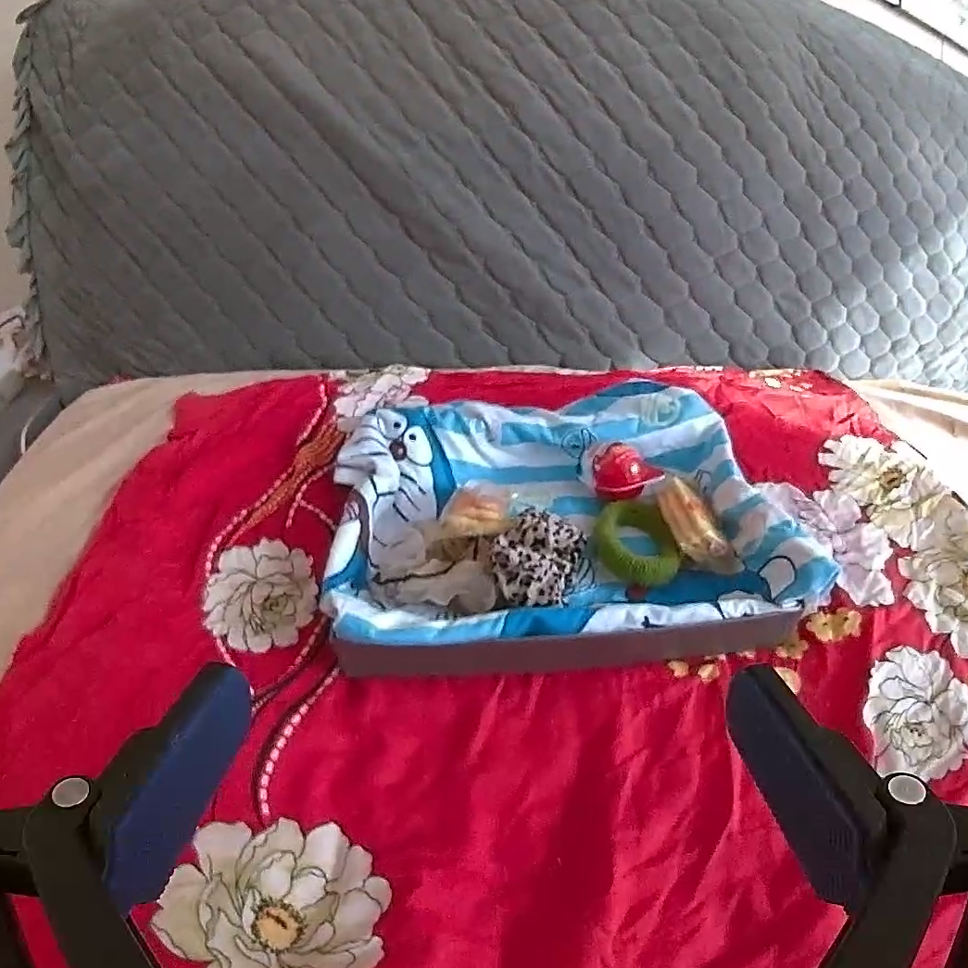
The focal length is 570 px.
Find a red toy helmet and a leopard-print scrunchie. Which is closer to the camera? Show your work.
Red toy helmet: pixel (622, 470), depth ≈ 43.4 cm
Leopard-print scrunchie: pixel (535, 559), depth ≈ 34.2 cm
Depths: 34.2 < 43.4
Closer: leopard-print scrunchie
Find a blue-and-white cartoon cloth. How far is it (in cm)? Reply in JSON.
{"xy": [503, 433], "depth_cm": 48.8}
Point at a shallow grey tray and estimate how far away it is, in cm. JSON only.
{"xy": [568, 657], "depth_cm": 33.4}
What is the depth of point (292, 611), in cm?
37.2
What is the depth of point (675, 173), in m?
0.592
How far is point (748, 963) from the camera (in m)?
0.187
